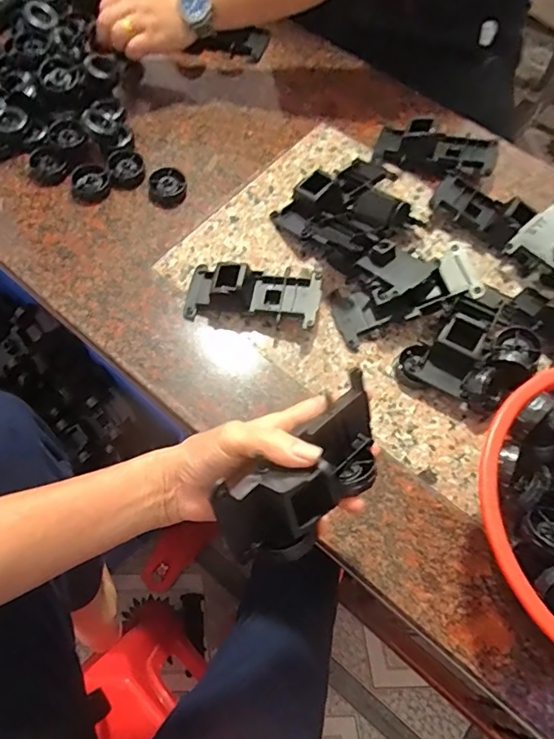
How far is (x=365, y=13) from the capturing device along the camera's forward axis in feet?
2.533

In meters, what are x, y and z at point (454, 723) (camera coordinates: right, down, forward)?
(0.338, 0.681, 0.937)

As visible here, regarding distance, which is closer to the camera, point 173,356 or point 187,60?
point 173,356

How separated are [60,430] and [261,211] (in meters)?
0.472

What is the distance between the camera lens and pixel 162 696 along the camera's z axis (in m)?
0.607

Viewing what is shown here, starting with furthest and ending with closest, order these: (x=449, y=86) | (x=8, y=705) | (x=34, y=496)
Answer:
(x=449, y=86), (x=8, y=705), (x=34, y=496)

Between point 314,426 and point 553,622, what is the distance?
9.43 inches

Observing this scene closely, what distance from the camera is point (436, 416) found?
0.537 m

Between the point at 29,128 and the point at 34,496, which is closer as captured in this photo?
the point at 34,496

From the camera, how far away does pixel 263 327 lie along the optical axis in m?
0.565

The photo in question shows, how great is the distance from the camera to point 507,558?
39.5 cm

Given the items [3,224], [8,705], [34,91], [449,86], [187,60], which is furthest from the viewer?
[449,86]

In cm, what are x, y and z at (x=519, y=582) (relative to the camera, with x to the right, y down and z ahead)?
(18.5, 16.5, 38.9)

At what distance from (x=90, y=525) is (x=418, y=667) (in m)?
0.776

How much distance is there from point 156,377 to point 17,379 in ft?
1.526

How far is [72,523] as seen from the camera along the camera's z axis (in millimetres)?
325

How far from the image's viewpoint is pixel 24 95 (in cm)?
66.7

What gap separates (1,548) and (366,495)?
327 mm

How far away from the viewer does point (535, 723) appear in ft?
1.378

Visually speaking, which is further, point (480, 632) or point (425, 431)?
point (425, 431)

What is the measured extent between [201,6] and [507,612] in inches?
30.29

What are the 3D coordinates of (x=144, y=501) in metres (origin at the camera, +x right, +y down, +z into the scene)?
(-0.094, 0.094, 0.337)

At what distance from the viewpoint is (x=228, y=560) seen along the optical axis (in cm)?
100.6
